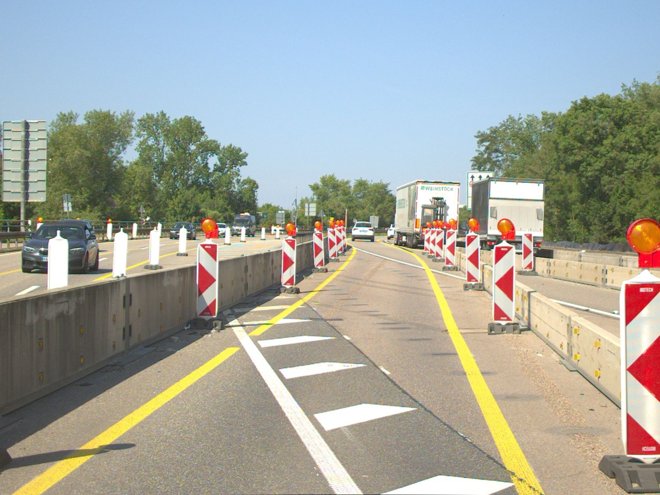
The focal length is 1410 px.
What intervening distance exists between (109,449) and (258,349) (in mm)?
7649

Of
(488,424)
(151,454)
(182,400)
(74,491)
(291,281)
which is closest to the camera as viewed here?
(74,491)

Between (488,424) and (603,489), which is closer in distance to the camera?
(603,489)

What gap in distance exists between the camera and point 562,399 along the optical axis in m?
12.5

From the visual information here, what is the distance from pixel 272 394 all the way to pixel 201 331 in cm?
715

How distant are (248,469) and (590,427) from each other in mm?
3232

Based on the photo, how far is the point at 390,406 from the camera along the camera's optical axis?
11.9 meters

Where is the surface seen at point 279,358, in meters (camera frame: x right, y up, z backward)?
(-0.57, -1.25, -16.05)

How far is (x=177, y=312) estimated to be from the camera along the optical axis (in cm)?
1796

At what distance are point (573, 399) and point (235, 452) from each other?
407cm

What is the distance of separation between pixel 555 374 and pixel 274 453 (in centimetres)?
568

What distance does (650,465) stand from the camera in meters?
8.62

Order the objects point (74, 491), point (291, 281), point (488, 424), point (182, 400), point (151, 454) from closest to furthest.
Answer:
1. point (74, 491)
2. point (151, 454)
3. point (488, 424)
4. point (182, 400)
5. point (291, 281)

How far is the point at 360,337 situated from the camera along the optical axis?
19.3 meters

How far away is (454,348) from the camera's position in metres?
17.5

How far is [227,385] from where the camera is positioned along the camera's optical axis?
43.7ft

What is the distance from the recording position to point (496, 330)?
20.1 m

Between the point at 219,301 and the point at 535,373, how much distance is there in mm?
6559

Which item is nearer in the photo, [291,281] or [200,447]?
[200,447]

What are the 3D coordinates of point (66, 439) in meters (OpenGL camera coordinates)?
(-1.83, -1.33, -9.86)

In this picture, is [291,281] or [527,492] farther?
[291,281]

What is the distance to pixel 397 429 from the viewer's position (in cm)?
1073

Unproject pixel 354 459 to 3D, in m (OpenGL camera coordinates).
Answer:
(0.16, -1.40, -9.39)
